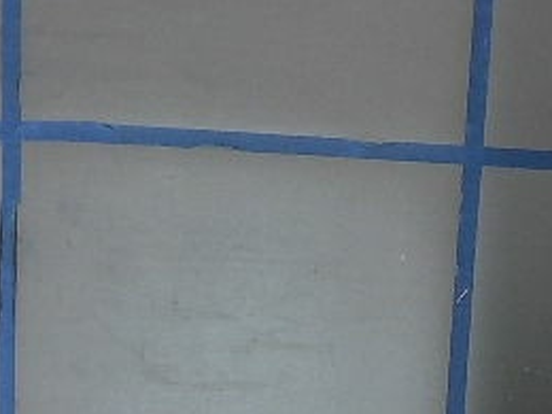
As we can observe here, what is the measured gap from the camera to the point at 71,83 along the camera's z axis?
539mm

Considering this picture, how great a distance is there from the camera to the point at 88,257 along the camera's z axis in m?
0.539

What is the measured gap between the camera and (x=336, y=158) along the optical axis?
1.695ft

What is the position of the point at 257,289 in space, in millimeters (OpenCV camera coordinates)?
(-9, 43, 525)

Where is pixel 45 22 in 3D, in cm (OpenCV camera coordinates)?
(-11.5, -9.3, 54.0)

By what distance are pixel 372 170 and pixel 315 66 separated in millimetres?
60

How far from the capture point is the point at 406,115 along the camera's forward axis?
511 mm

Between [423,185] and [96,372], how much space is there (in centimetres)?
19.8

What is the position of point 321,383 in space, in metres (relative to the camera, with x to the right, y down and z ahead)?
(0.024, 0.093, 0.520)

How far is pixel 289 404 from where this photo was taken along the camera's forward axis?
52.3cm

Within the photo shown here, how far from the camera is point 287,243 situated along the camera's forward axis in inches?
20.54

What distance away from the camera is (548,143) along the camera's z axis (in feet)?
1.637

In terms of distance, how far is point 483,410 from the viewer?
506mm

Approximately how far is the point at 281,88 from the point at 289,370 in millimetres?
146

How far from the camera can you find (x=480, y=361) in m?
0.506
